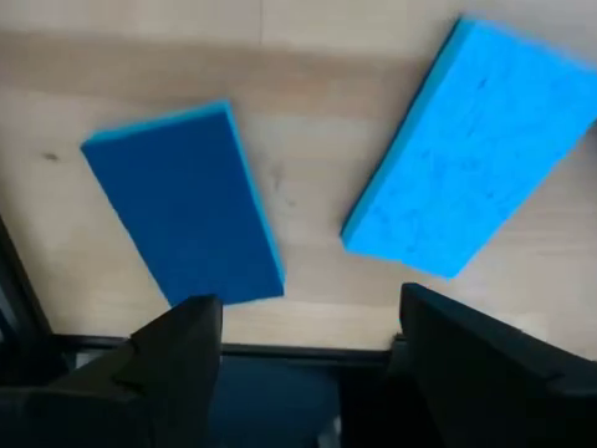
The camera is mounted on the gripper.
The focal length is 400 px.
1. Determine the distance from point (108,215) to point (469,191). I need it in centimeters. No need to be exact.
My estimate is 17 cm.
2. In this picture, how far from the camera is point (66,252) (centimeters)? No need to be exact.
22 cm.
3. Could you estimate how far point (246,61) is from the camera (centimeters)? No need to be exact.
16 cm.
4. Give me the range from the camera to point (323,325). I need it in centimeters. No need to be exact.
The camera is 26 cm from point (323,325).
